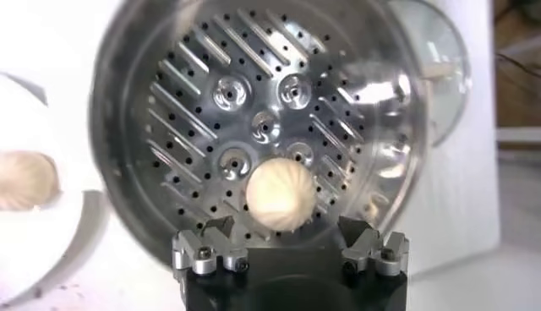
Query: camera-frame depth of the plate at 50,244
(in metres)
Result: ~0.357 m
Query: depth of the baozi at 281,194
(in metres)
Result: ~0.269 m
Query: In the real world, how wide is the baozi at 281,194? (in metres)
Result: ~0.072 m
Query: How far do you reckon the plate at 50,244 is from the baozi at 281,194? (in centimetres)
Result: ~32.0 cm
